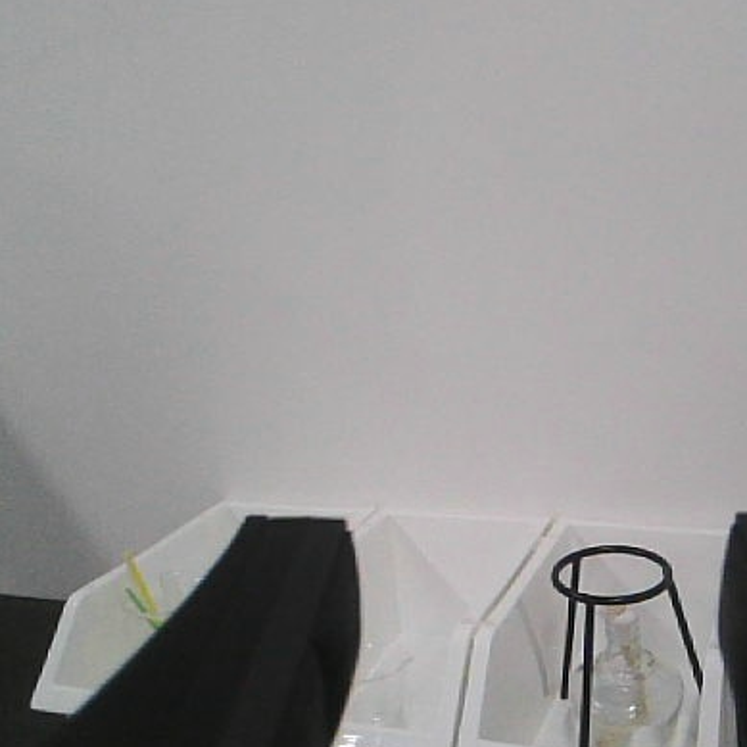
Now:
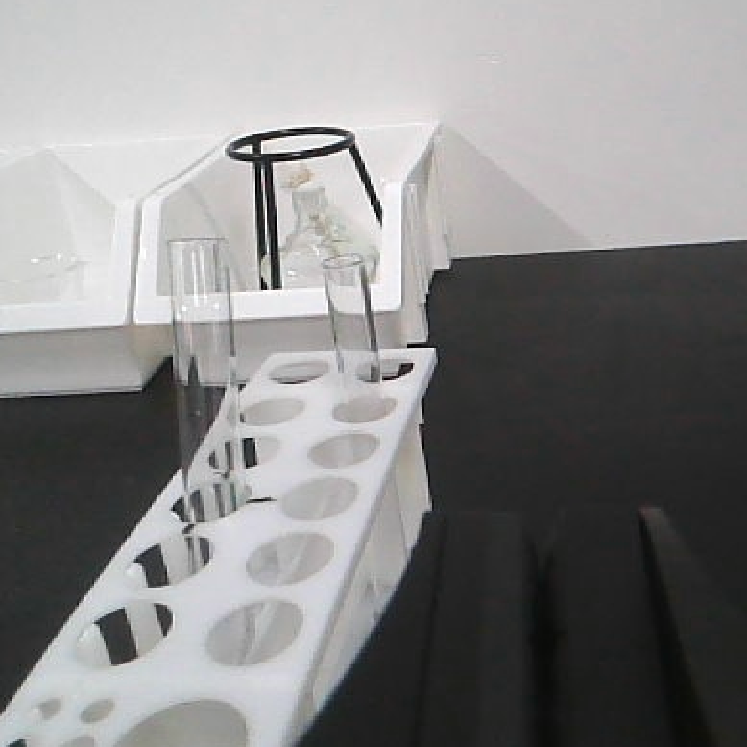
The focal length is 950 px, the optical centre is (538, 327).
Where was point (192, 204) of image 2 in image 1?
[516, 619]
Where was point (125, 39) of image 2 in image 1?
[470, 430]
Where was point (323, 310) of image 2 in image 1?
out of view
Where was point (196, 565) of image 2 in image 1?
out of view
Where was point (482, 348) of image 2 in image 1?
out of view
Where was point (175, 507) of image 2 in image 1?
out of view
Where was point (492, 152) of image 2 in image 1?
out of view
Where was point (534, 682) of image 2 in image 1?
on the gripper
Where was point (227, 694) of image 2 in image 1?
out of view
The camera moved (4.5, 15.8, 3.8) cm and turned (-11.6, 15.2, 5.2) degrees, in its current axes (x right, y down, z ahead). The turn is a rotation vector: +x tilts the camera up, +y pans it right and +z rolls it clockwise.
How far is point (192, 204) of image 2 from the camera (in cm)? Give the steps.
In image 1: (516, 619)
Lens distortion: small
Corrected for the turn = (516, 619) rotated by (11.6, -15.2, -5.2) degrees = (280, 437)
Disparity in y = 437 - 204 = 233 px
Pixels from centre = 437 - 327 = 110 px
Depth = (focal length * move down - pixels from centre * move ahead) / disparity = (950 * 15.8 - 110 * 3.8) / 233 = (15010 - 418) / 233 = 14592 / 233 = 62.6 cm
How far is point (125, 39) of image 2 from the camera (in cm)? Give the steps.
In image 1: (470, 430)
Lens distortion: small
Corrected for the turn = (470, 430) rotated by (11.6, -15.2, -5.2) degrees = (207, 255)
Disparity in y = 255 - 39 = 216 px
Pixels from centre = 255 - 327 = -72 px
Depth = (focal length * move down - pixels from centre * move ahead) / disparity = (950 * 15.8 - (-72) * 3.8) / 216 = (15010 - (-273.6)) / 216 = 15283.6 / 216 = 70.8 cm
